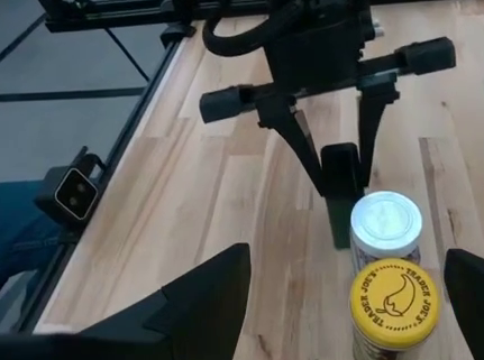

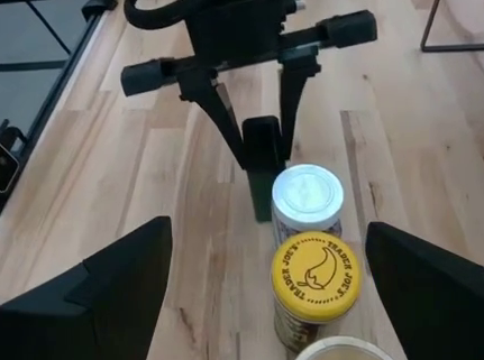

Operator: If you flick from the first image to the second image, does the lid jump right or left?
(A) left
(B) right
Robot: A
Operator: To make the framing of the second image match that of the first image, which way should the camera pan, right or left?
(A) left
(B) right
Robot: A
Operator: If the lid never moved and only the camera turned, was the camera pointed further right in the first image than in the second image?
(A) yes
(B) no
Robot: B
